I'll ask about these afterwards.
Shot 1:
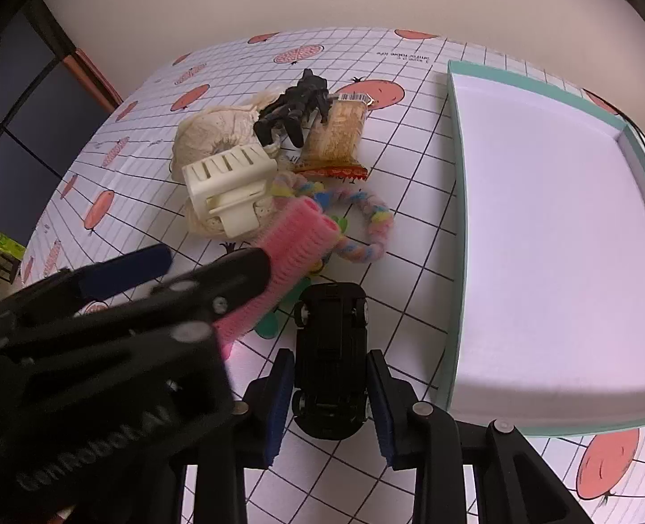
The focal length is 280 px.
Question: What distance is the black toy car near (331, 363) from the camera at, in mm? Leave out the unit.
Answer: 112

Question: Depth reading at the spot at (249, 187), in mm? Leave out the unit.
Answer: 152

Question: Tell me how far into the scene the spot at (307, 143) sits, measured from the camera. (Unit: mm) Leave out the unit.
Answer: 183

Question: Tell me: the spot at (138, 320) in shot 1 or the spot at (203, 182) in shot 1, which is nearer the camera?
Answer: spot at (138, 320) in shot 1

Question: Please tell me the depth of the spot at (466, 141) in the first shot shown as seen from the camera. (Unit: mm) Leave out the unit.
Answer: 180

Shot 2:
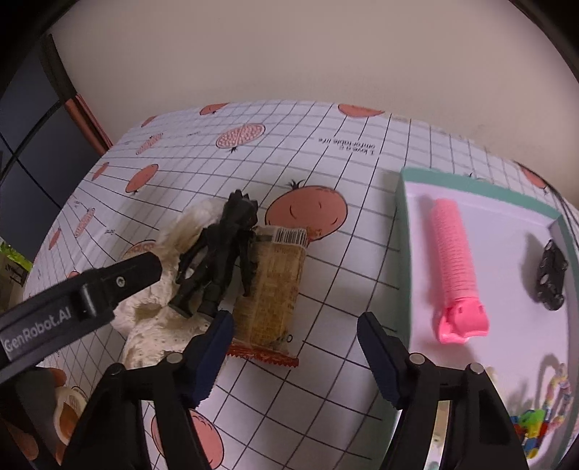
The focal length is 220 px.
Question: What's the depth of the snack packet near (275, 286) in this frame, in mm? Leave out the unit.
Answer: 135

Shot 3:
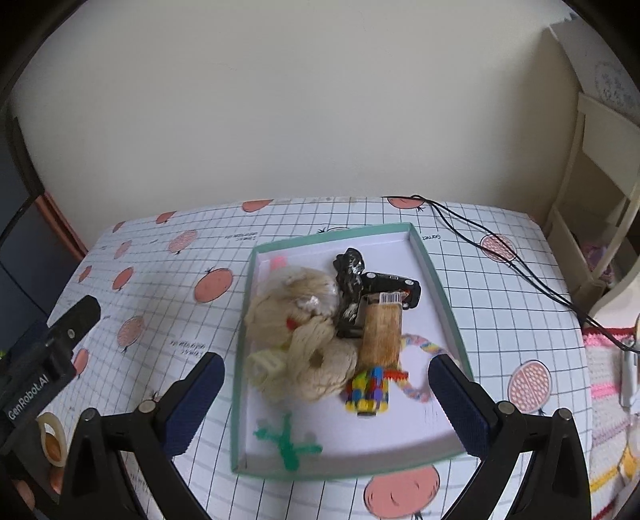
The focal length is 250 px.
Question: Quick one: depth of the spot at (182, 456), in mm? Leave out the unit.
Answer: 179

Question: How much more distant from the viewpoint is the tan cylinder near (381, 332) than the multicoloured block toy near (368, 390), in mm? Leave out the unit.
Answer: 38

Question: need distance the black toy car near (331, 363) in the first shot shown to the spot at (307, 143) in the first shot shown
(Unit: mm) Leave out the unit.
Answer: 147

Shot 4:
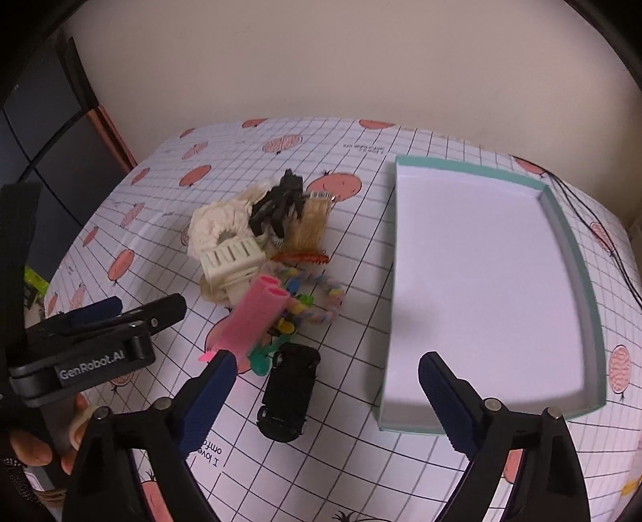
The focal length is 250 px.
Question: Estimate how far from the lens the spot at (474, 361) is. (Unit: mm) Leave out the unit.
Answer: 169

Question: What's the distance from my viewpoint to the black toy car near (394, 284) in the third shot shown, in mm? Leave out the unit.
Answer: 262

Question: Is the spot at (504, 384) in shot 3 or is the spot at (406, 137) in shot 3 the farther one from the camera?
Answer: spot at (406, 137) in shot 3

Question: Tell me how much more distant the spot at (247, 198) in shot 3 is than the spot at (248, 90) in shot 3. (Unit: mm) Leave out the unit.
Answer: 181

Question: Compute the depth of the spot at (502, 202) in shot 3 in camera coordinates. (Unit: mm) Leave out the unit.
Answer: 408

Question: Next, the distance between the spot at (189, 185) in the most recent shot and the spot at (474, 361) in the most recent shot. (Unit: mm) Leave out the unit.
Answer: 494

